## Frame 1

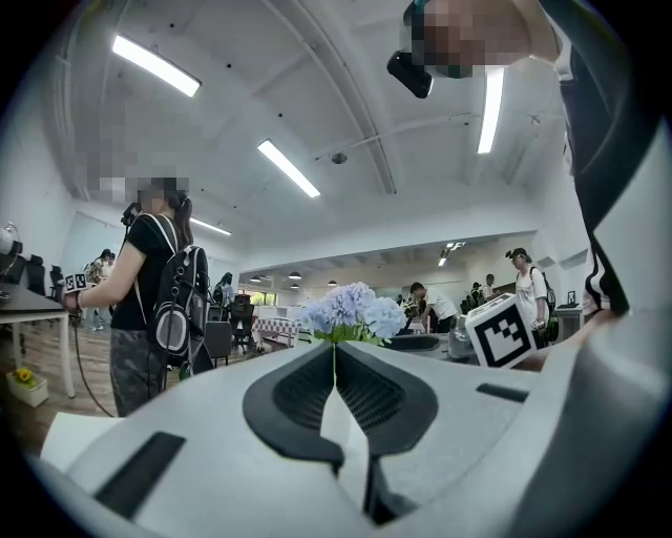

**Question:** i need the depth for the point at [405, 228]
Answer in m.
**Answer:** about 2.97 metres

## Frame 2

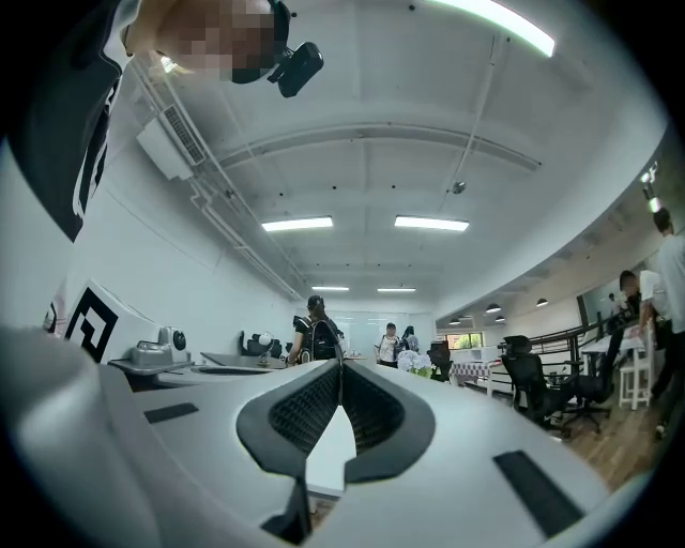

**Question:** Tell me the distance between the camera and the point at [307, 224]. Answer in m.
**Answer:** about 2.47 metres

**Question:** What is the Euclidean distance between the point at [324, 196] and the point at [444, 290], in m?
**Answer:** about 4.87 metres

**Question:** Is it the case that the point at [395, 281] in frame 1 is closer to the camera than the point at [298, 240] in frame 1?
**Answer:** no

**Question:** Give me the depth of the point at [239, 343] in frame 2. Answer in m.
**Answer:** about 3.44 metres

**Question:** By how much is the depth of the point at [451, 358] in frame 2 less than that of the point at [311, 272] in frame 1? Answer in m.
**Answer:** 3.10 metres

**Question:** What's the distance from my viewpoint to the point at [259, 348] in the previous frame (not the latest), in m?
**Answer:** about 2.55 metres

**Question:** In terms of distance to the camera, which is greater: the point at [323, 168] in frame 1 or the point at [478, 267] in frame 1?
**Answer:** the point at [478, 267] in frame 1

